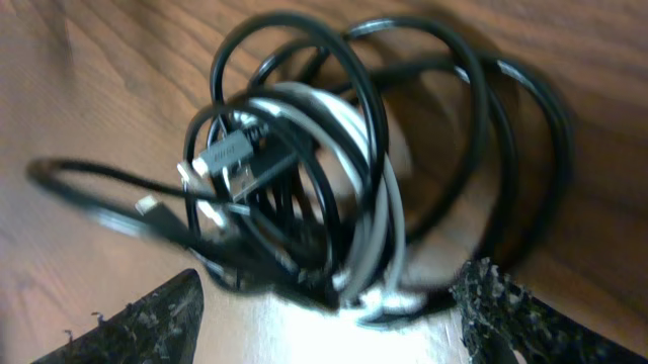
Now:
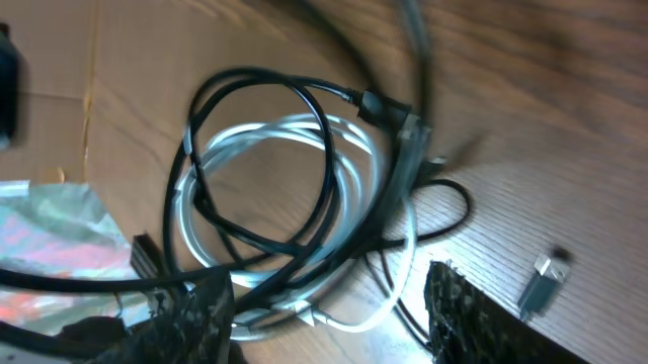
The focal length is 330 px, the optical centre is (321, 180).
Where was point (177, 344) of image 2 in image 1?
on the gripper
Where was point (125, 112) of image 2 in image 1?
out of view
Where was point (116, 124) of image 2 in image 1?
out of view
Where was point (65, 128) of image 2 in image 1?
out of view
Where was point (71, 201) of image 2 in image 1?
out of view
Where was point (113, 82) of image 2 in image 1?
out of view
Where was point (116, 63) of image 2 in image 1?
out of view
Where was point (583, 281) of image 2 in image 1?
out of view
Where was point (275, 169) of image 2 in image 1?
[51, 223]
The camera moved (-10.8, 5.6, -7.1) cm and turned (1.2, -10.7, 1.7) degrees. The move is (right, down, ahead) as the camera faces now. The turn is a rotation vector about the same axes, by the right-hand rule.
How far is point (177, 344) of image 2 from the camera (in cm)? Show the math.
Same point in image 1: it moves with the camera, so can't triangulate
Depth ≈ 6.5 cm
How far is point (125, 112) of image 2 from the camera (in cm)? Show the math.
Same point in image 1: out of view, so can't triangulate
Depth ≈ 61.3 cm
